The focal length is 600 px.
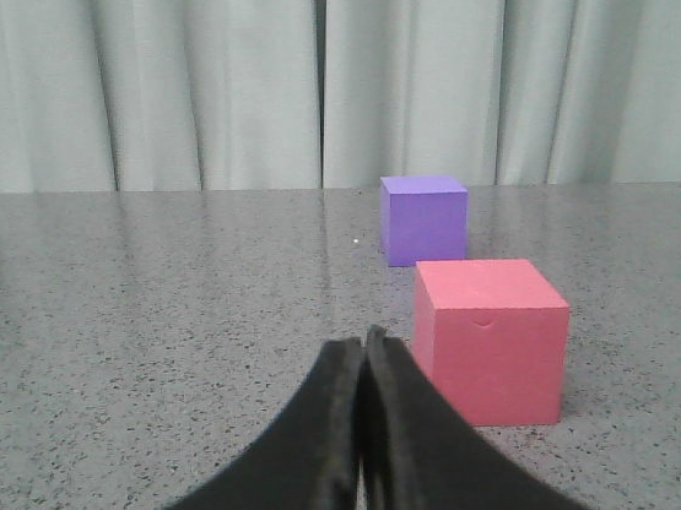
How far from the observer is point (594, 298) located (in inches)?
16.18

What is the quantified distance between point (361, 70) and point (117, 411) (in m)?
0.488

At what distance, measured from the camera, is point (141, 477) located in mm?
255

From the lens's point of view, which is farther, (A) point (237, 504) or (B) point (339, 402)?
(B) point (339, 402)

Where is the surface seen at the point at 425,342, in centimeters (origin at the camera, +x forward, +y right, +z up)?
(28.7, 4.0, -4.2)

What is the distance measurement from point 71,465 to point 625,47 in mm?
688

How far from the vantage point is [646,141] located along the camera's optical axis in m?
0.719

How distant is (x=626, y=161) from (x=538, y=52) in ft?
0.600

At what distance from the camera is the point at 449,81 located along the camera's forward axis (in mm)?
672

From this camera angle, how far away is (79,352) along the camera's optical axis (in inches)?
14.13

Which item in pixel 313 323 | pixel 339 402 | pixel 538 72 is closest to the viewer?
pixel 339 402

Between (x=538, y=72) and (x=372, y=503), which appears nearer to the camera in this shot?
(x=372, y=503)

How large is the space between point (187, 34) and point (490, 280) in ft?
1.696

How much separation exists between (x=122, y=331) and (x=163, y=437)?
0.398 ft

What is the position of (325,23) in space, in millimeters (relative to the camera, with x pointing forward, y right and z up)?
(661, -16, 255)

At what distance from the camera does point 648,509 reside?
9.00 inches

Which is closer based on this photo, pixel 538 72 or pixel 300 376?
pixel 300 376

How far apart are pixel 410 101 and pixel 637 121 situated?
27.7cm

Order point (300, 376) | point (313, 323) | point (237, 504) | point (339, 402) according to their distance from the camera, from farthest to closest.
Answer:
1. point (313, 323)
2. point (300, 376)
3. point (339, 402)
4. point (237, 504)

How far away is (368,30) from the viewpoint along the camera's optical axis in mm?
661

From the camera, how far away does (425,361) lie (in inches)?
11.32

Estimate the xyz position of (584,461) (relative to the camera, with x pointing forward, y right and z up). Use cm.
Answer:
(25.4, 10.3, -8.7)

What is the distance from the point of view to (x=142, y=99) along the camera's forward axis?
2.235 ft
